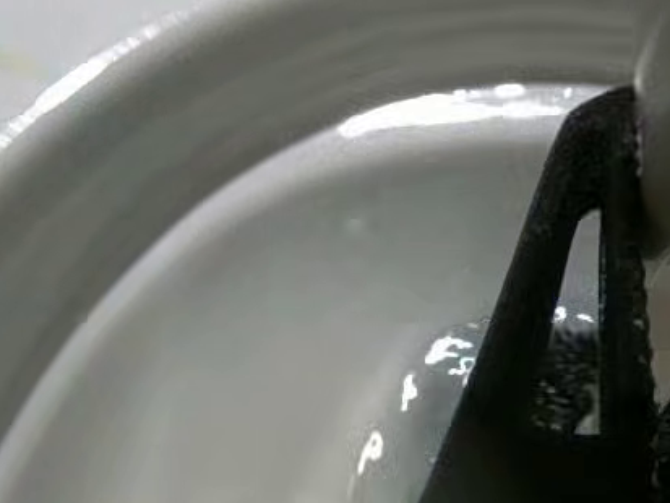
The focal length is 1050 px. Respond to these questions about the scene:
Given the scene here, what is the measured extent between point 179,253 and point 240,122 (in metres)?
0.04

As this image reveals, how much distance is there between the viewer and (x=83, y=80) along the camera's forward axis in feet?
0.81

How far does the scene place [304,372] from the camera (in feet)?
1.10

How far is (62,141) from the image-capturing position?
252mm

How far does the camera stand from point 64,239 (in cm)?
26.7

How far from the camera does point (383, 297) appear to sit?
33.6 cm

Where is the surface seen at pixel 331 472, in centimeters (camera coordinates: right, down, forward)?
(0.1, 7.0, 34.8)

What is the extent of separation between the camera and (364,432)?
35.4 centimetres

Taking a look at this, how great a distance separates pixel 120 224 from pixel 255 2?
6.8 cm

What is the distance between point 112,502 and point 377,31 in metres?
0.14

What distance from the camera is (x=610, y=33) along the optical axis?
0.859ft

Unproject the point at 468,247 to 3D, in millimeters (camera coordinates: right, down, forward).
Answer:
(42, -1, 330)

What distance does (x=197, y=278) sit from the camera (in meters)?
0.30

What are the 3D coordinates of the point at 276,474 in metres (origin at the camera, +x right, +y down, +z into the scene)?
(-0.015, 0.067, 0.335)

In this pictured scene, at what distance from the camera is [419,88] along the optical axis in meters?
0.29
